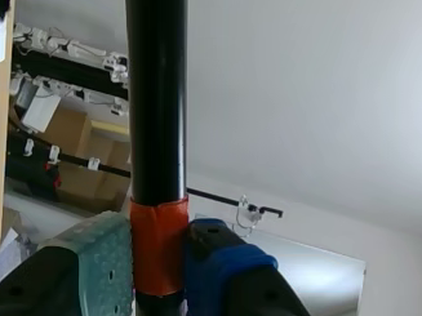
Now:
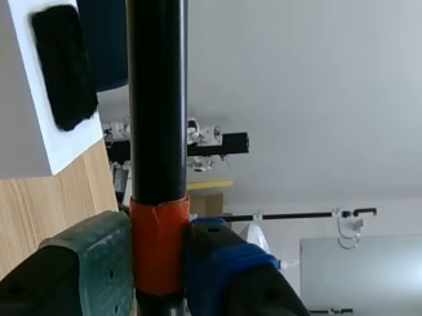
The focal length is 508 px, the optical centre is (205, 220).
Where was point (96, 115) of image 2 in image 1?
[1, 25]
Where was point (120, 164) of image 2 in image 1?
[32, 76]
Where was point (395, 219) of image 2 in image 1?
[290, 222]
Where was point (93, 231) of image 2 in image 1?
on the gripper
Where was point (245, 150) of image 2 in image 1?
hidden
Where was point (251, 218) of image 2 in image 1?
hidden
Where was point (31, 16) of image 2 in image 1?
out of view
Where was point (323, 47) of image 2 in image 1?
[285, 31]
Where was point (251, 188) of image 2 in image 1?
hidden
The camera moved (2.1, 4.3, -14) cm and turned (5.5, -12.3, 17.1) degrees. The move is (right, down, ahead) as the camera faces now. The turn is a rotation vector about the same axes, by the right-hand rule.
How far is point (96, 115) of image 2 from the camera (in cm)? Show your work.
Same point in image 1: (1, 25)
Lens distortion: small
Corrected for the turn = (1, 25) rotated by (-5.5, 12.3, -17.1) degrees = (85, 136)
Shift in y = 136 - 115 = 21 px
Pixels from centre = 136 - 220 = -84 px
Depth = (focal length * move down - pixels from centre * move ahead) / shift = (508 * 4.3 - (-84) * (-14)) / 21 = (2184.4 - 1176) / 21 = 1008.4 / 21 = 48.0 cm
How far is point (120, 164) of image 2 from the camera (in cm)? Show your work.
Same point in image 1: (32, 76)
Lens distortion: small
Corrected for the turn = (32, 76) rotated by (-5.5, 12.3, -17.1) degrees = (123, 170)
Shift in y = 170 - 164 = 6 px, too small to triangulate
Depth ~ 229.2 cm
